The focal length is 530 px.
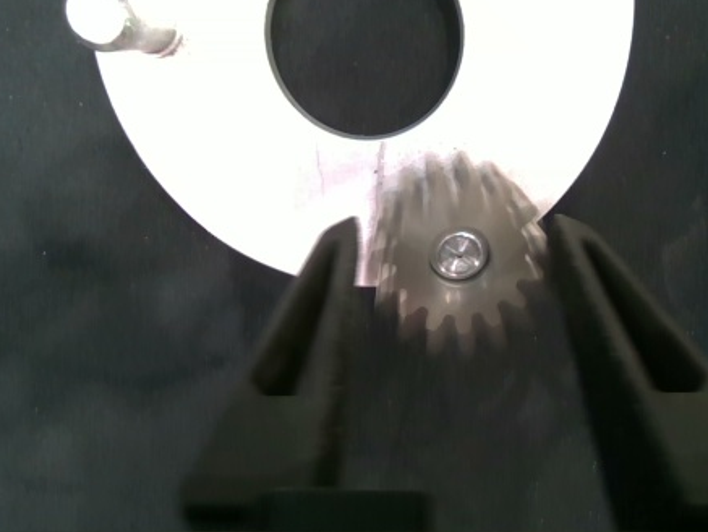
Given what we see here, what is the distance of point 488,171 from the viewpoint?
0.460ft

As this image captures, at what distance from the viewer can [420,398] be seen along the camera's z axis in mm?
181

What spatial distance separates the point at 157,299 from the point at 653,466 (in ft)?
0.489

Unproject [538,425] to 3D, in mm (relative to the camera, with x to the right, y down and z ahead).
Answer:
(66, 57, 182)

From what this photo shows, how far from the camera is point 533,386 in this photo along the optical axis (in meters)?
0.176

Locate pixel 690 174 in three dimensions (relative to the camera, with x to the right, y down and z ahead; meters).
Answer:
(0.099, -0.027, 0.145)

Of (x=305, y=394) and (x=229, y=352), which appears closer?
(x=305, y=394)

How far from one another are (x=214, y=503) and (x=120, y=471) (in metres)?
0.160

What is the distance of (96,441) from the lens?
0.197m

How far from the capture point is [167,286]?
0.564ft

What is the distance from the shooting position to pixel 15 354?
7.29 inches

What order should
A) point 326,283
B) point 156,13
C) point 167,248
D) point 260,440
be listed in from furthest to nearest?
1. point 167,248
2. point 156,13
3. point 326,283
4. point 260,440

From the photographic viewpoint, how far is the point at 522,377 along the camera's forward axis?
17.5cm

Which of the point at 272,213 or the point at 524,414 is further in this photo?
the point at 524,414

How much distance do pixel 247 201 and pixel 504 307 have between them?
0.080m

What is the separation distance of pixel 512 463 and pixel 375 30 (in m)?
0.154

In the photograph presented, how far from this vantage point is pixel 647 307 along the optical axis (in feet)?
0.281

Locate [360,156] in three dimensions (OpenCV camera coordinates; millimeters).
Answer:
(2, -31, 147)

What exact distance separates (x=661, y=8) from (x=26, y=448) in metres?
0.248

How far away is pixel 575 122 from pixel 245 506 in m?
0.125

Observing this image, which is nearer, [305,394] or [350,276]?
[305,394]

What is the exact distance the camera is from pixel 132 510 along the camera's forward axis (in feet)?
0.682

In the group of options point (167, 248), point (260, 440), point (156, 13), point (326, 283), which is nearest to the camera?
point (260, 440)
